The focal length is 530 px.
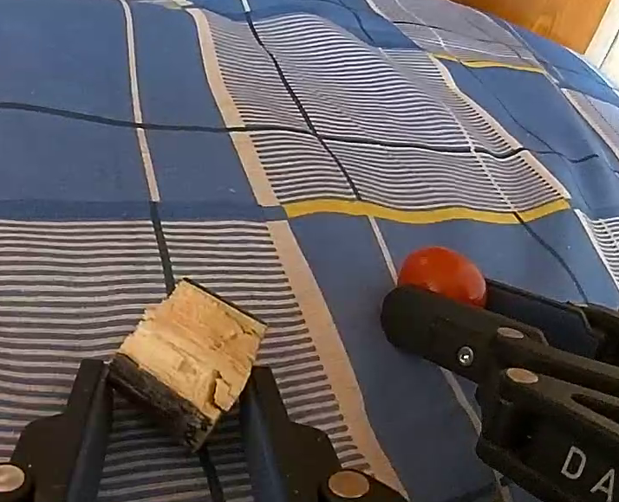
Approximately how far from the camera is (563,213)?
25.5cm

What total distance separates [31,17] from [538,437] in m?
0.242

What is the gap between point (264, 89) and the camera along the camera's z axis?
0.238 metres

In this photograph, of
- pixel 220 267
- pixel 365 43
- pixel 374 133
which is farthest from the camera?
pixel 365 43

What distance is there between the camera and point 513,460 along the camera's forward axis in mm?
91

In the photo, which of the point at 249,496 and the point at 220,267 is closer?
the point at 249,496

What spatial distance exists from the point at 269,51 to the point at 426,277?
0.164 meters

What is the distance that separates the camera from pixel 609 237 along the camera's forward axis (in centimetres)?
26.5

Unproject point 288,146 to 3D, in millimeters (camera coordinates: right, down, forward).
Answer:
(-8, -42, 212)

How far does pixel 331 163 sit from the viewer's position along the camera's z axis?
0.214 metres

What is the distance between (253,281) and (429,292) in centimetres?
5.2

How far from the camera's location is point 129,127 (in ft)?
0.603

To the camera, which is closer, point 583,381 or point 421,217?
point 583,381

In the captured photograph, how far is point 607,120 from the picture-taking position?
16.77 inches

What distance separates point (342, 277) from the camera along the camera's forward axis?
0.557 ft

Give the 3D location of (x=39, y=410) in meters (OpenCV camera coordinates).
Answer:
(-0.058, 0.036, 0.102)

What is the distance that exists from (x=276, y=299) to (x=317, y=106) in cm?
12.1
